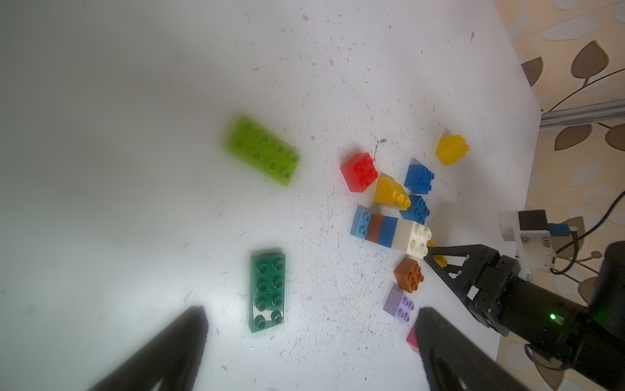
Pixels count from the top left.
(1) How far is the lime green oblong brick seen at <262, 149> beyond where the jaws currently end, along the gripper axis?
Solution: About 12.6 cm.
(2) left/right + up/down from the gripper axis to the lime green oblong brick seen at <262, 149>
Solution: Left 4.3 cm, then up 3.6 cm.
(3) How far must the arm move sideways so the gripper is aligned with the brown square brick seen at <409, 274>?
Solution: Right 13.5 cm.
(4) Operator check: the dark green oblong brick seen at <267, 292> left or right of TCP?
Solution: Left.
